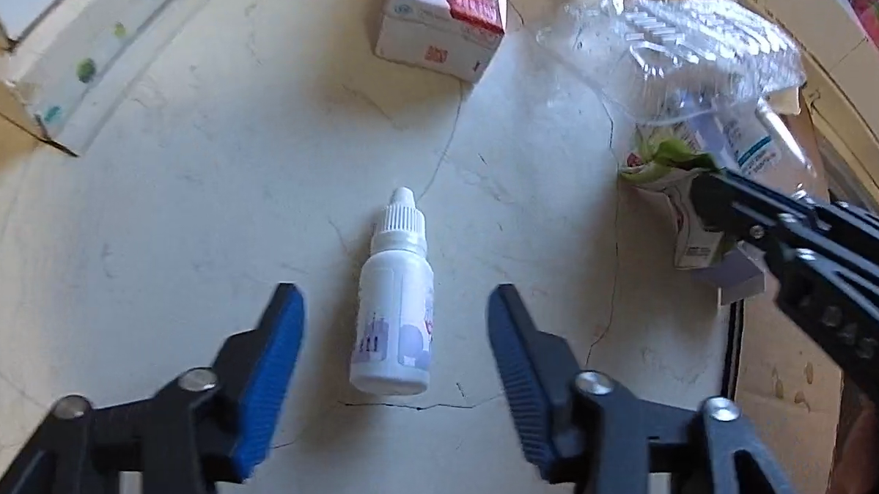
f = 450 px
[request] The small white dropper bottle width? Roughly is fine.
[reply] Roughly 2 cm.
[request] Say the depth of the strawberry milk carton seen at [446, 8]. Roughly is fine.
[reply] Roughly 17 cm.
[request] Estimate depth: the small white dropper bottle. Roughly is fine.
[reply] The camera is 12 cm from the small white dropper bottle.
